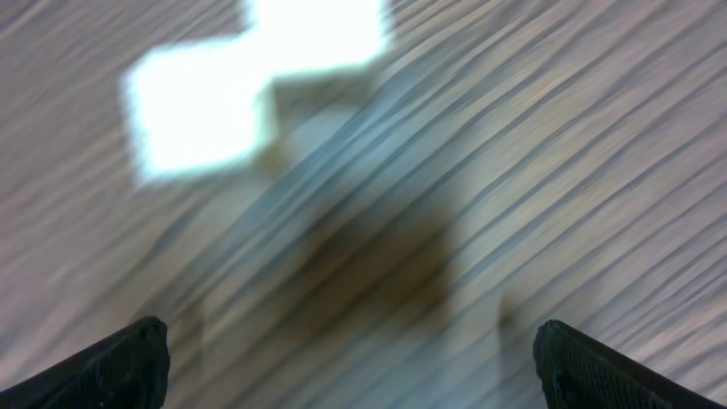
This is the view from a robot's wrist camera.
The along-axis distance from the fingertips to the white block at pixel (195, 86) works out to 2.1 in.
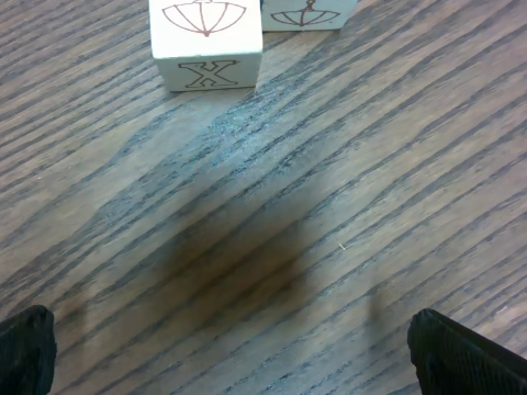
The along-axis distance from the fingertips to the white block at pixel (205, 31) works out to 1.2 in.
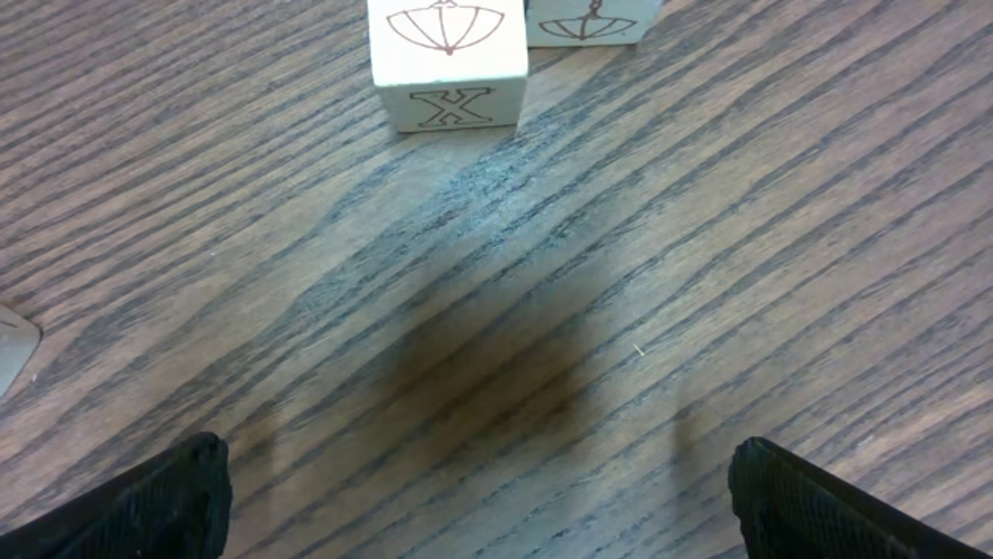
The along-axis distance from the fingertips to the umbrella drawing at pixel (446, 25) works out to 1.3 in.
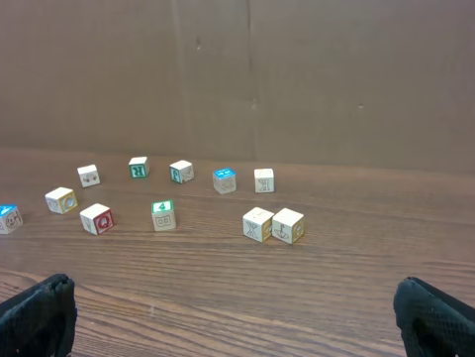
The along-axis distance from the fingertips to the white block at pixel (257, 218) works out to 10.9 in.
